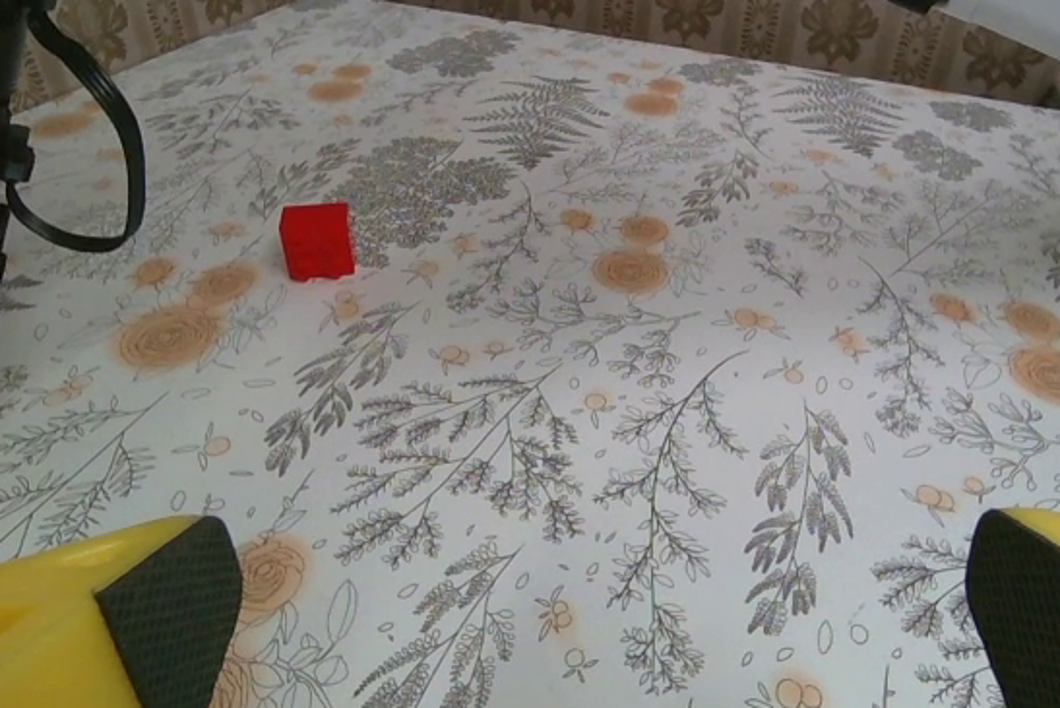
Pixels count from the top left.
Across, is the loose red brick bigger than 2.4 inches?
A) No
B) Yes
A
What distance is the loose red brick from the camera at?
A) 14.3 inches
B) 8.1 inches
A
